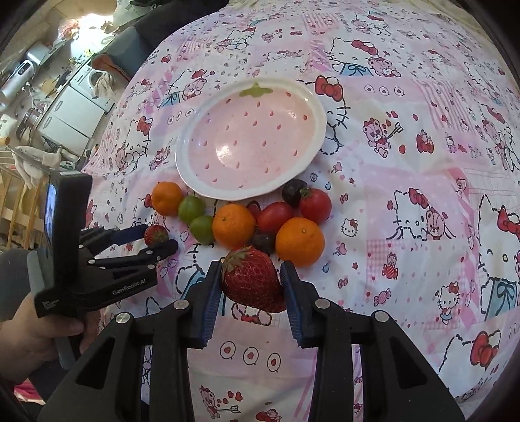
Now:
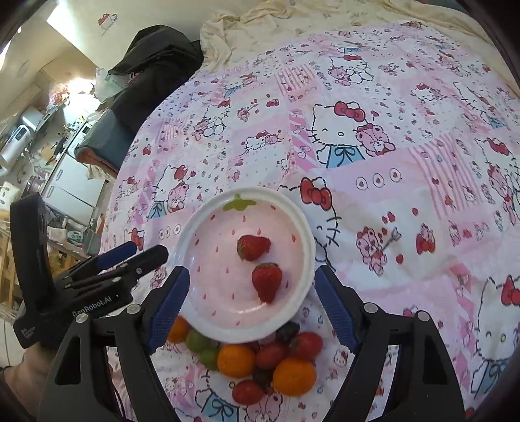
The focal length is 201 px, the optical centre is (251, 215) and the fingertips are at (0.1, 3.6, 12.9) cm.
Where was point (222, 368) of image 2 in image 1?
[218, 230]
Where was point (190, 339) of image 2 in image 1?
[184, 207]
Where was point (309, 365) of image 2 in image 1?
[317, 228]
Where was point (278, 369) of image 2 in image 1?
[282, 229]
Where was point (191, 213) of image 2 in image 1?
[207, 97]
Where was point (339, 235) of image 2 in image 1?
[347, 120]
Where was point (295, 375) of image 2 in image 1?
[304, 230]
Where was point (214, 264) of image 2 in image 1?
[222, 139]
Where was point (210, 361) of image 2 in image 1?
[204, 227]
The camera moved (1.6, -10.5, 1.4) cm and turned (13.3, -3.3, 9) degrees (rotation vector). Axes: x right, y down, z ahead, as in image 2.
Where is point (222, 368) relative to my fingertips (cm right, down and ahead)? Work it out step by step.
Same point in image 1: (218, 230)
Lens distortion: too large to triangulate
Depth by eye ≈ 16.7 cm
Right of the camera ≈ -3.1 cm
Down from the camera ≈ 16.4 cm
Offset = (right, down, depth) - fingertips = (-3.1, 16.4, 16.7) - (0.1, 3.6, 12.9) = (-3.2, 12.8, 3.8) cm
Between the fingers? no
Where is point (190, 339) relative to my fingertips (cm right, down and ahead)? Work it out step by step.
Same point in image 1: (184, 207)
Lens distortion: too large to triangulate
Depth by eye ≈ 20.9 cm
Right of the camera ≈ -7.7 cm
Down from the camera ≈ 15.6 cm
Offset = (right, down, depth) - fingertips = (-7.7, 15.6, 20.9) - (0.1, 3.6, 12.9) = (-7.8, 12.0, 8.0) cm
Between the fingers? no
